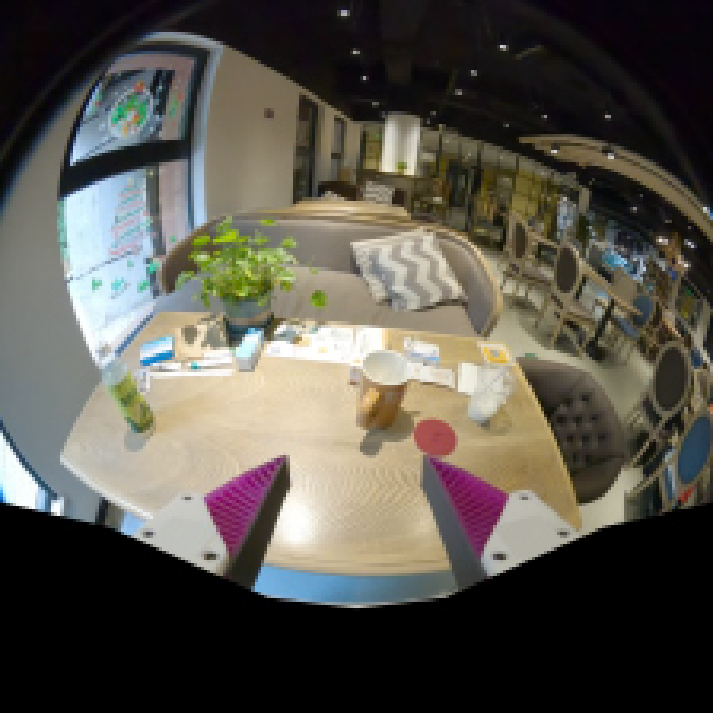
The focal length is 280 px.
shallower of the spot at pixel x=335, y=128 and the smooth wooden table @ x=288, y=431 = smooth wooden table @ x=288, y=431
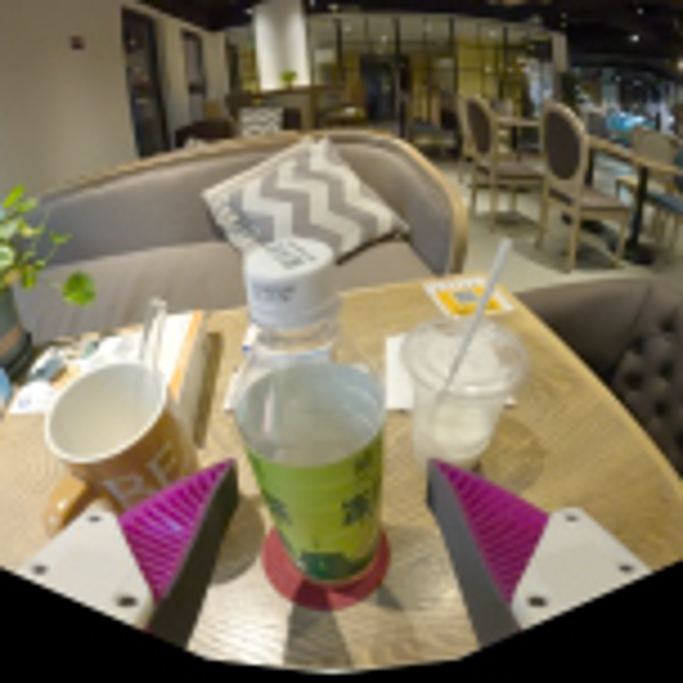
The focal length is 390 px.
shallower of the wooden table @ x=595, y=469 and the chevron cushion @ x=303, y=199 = wooden table
